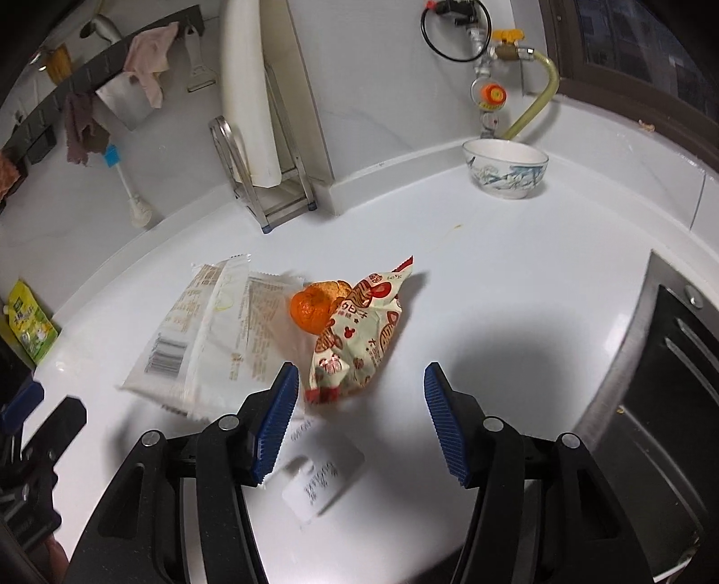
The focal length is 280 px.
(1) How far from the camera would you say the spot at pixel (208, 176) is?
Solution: Somewhere near 430 mm.
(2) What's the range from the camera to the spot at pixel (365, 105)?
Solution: Somewhere near 275 mm.
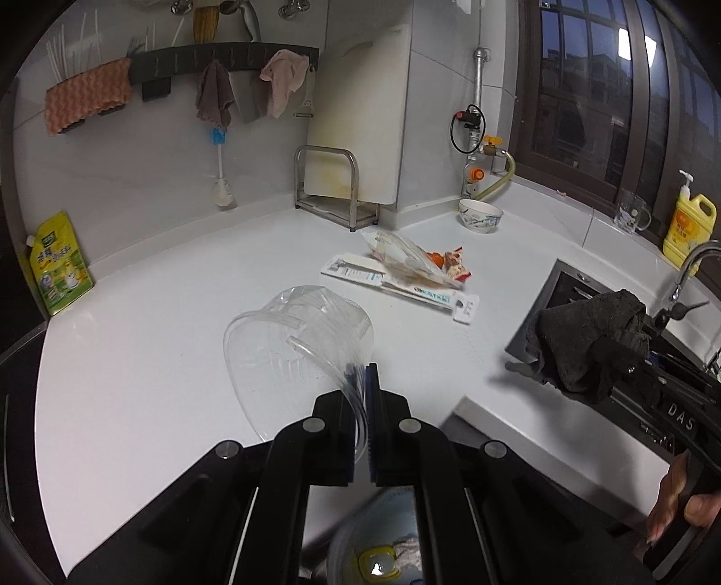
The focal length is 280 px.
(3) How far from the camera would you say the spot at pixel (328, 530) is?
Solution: Somewhere near 152 mm.
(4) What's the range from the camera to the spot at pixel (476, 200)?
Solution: Somewhere near 696 mm.
